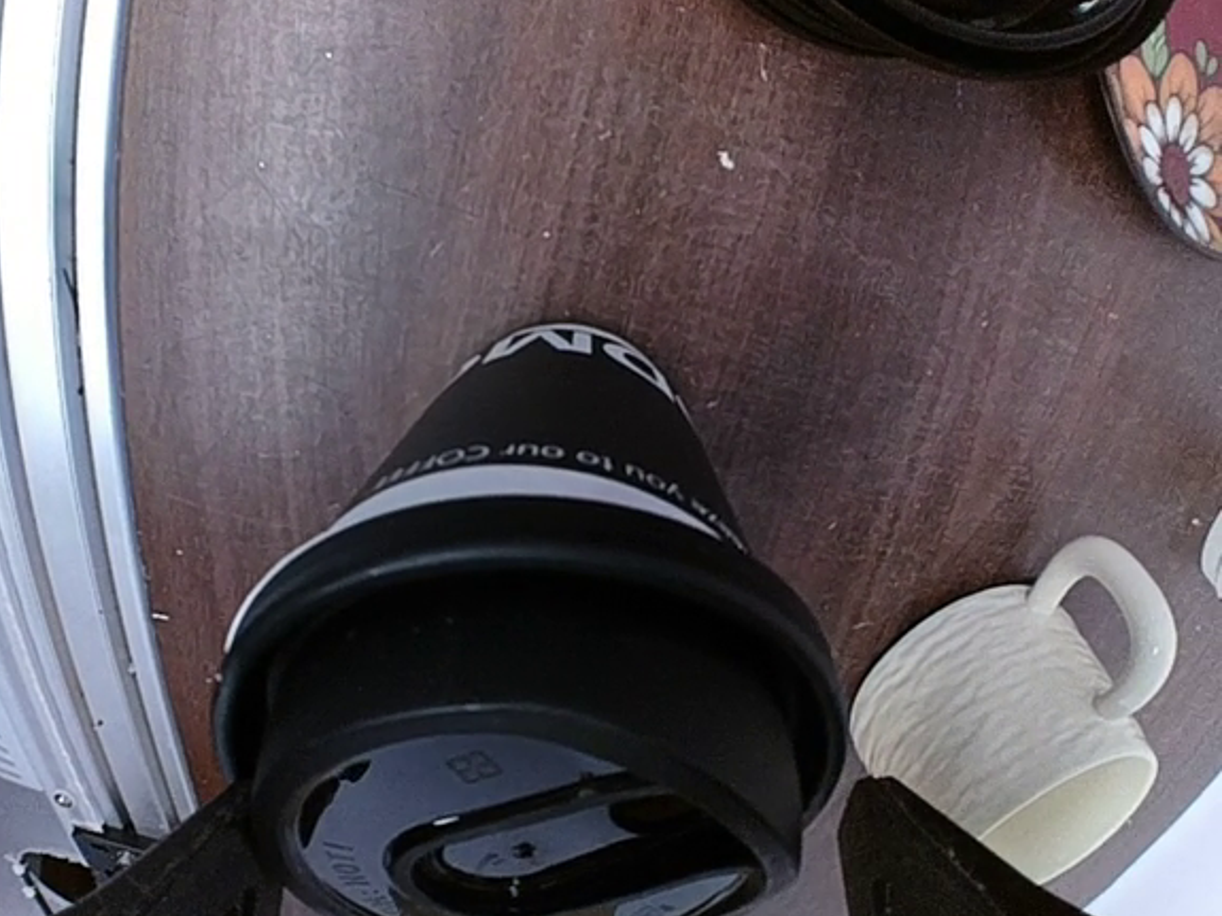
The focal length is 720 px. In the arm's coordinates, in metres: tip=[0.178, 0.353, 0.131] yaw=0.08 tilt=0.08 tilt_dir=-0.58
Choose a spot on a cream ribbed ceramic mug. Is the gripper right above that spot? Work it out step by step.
Cream ribbed ceramic mug: pixel (989, 710)
Going straight down, the gripper lands at: (564, 835)
Error right in the picture ≈ 0.140 m
Error up in the picture ≈ -0.073 m, after correcting for the viewing angle (in raw pixels, the point is above the landing spot)
Picture right, in the arm's axes = (cos(yaw), sin(yaw)) = (cos(0.08), sin(0.08)) = (0.997, 0.080)
Picture up, in the arm's axes = (-sin(yaw), cos(yaw)) = (-0.080, 0.997)
Move = error right · picture right + error up · picture up = 0.140 · (0.997, 0.080) + (-0.073) · (-0.080, 0.997) = (0.145, -0.062) m
New position = tip + move = (0.178, 0.353) + (0.145, -0.062) = (0.323, 0.291) m
Distance to move = √(0.145² + (-0.062)²) = 0.158 m
Lined up (within 0.02 m)? 0.158 ≥ 0.02, so no
